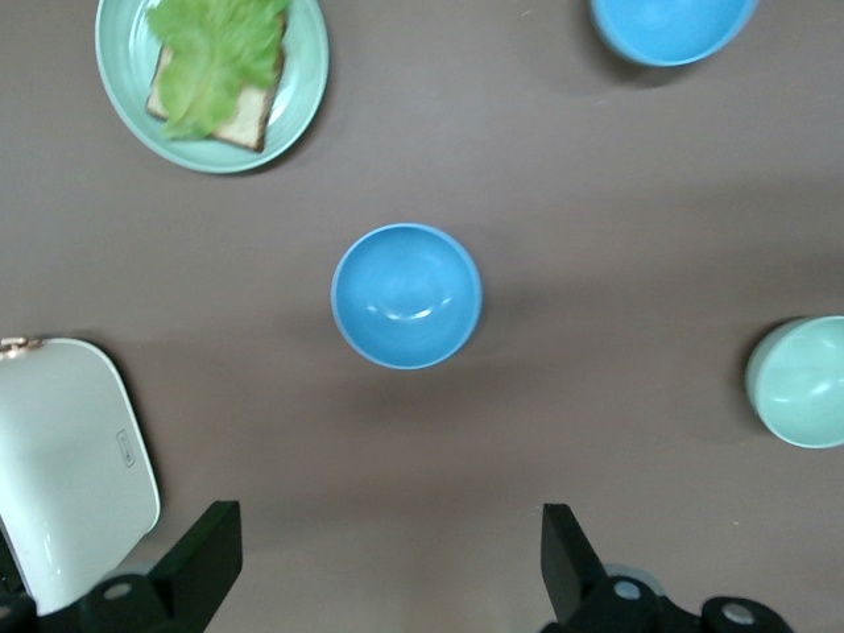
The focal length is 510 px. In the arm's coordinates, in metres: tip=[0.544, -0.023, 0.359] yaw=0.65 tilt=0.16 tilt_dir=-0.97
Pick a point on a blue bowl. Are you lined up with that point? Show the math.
Blue bowl: pixel (405, 289)
Where the gripper would land: (417, 294)
Error right in the image ≈ -0.012 m
Error up in the image ≈ 0.006 m
Image right, in the arm's axes = (cos(yaw), sin(yaw)) = (cos(0.65), sin(0.65)) = (0.796, 0.605)
Image up, in the arm's axes = (-sin(yaw), cos(yaw)) = (-0.605, 0.796)
Move = error right * image right + error up * image up = -0.012 * (0.796, 0.605) + 0.006 * (-0.605, 0.796) = (-0.013, -0.002) m
New position = tip + move = (0.544, -0.023) + (-0.013, -0.002) = (0.531, -0.025) m
Length of the move = sqrt((-0.013)^2 + (-0.002)^2) = 0.013 m
Lined up (within 0.02 m)? 0.013 < 0.02, so yes
